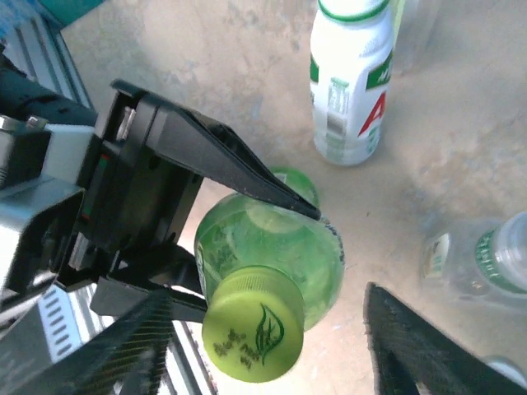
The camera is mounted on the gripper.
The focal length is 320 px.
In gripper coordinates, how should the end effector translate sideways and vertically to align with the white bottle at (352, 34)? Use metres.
It's 0.047 metres to the right and 0.070 metres up in the gripper's frame.
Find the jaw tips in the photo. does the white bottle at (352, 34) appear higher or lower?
The white bottle at (352, 34) is higher in the photo.
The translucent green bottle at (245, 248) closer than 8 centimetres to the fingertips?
yes
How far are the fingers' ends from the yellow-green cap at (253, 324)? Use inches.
0.4 inches from the fingertips.
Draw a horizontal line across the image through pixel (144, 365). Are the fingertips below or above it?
The fingertips appear above pixel (144, 365) in the image.
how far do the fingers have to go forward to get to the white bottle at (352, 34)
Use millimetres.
Roughly 136 millimetres ahead of the tips.
